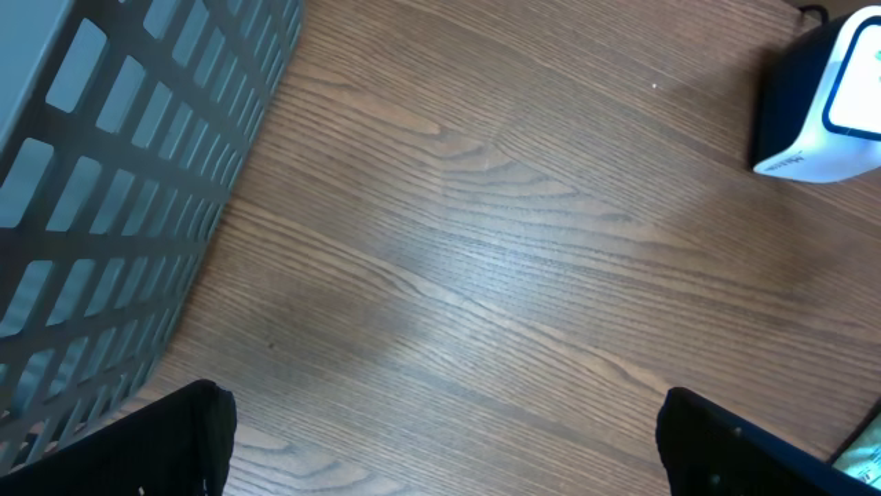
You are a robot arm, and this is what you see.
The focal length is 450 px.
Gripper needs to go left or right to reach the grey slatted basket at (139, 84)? Left.
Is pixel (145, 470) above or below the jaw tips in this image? Below.
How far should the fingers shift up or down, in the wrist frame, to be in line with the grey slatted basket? Up by 5.5 cm.
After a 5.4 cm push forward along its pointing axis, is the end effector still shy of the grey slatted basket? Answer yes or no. Yes.
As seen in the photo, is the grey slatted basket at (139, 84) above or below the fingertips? Above.
